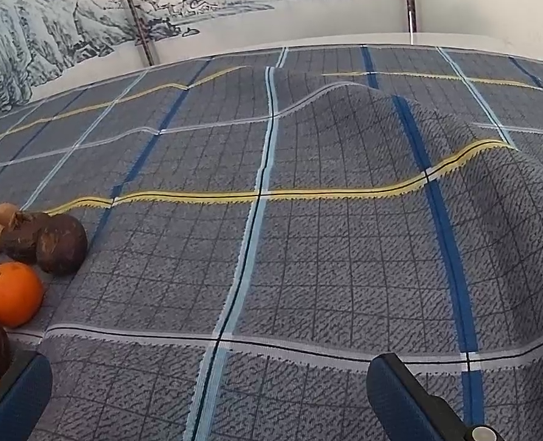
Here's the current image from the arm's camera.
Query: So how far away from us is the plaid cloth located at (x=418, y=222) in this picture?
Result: 188 millimeters
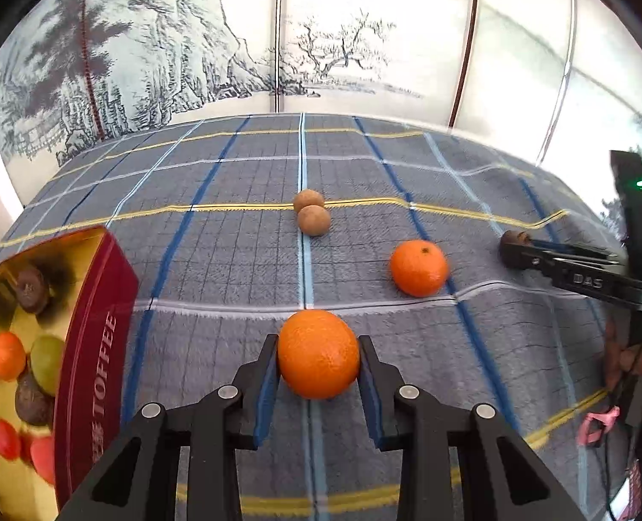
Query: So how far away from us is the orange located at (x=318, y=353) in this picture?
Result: 95 millimeters
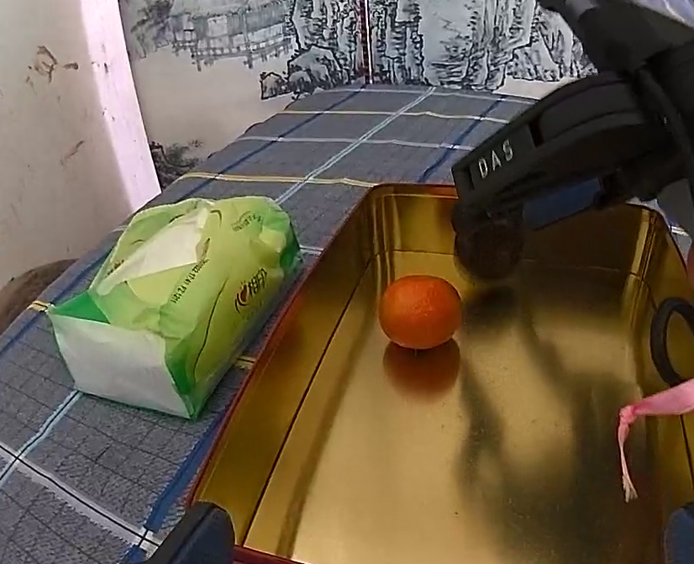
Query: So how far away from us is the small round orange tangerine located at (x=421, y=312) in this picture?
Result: 233 millimeters
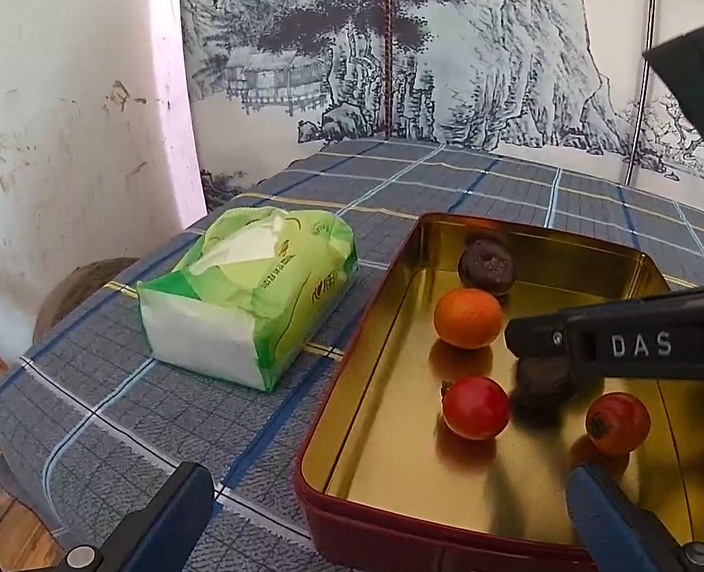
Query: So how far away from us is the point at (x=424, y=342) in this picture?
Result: 248 millimeters
